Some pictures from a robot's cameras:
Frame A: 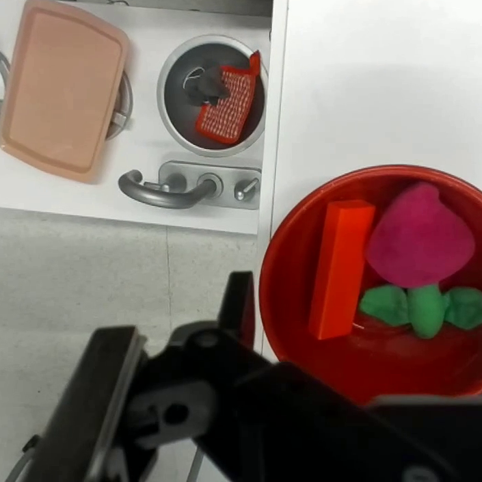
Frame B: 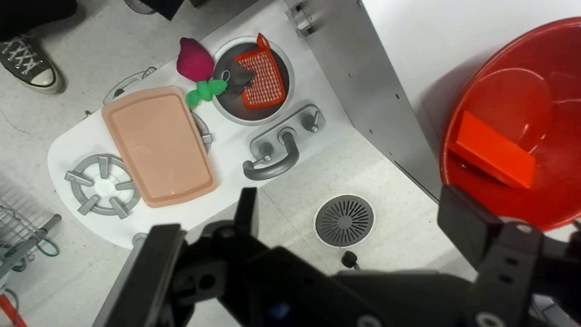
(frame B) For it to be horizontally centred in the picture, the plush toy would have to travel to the right.
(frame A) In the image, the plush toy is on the right.
